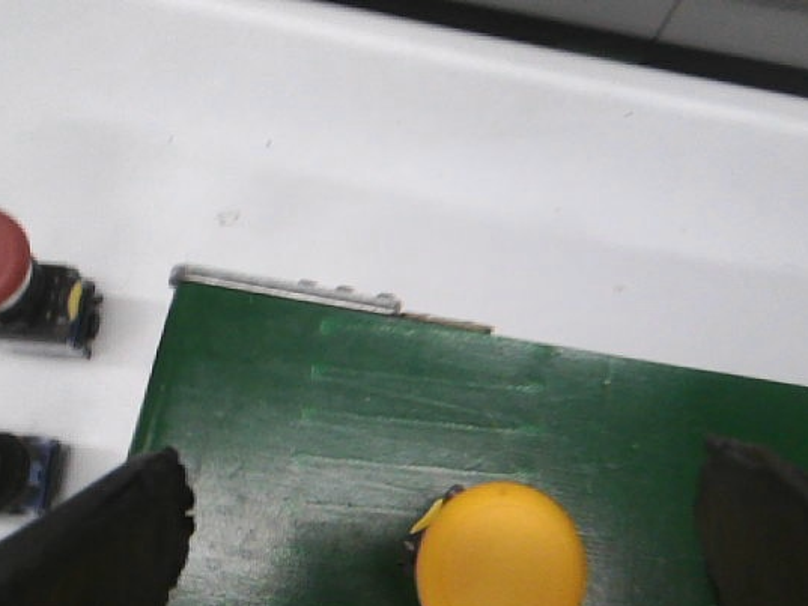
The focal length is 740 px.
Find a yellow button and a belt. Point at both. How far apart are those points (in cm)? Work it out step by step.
Yellow button: at (501, 572), depth ≈ 15.8 cm
Belt: at (339, 408), depth ≈ 24.3 cm
Offset in the image plane ≈ 5.3 cm
Depth offset = 24.3 − 15.8 = 8.5 cm
Total distance = √(offset in the image plane² + depth offset²) = √(5.3² + 8.5²) = 10.0 cm
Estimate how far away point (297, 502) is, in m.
0.234
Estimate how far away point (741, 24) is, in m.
0.346
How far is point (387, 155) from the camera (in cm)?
34.5
